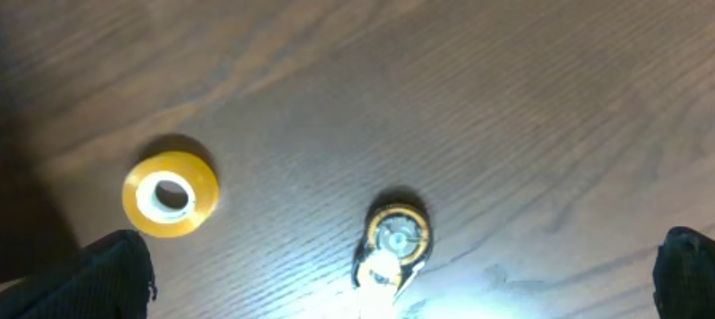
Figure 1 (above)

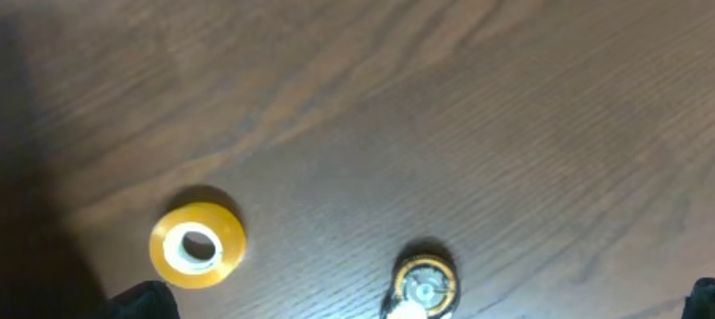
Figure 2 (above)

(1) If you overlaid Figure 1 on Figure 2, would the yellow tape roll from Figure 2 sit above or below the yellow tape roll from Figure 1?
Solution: below
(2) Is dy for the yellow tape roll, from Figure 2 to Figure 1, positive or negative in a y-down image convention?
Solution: negative
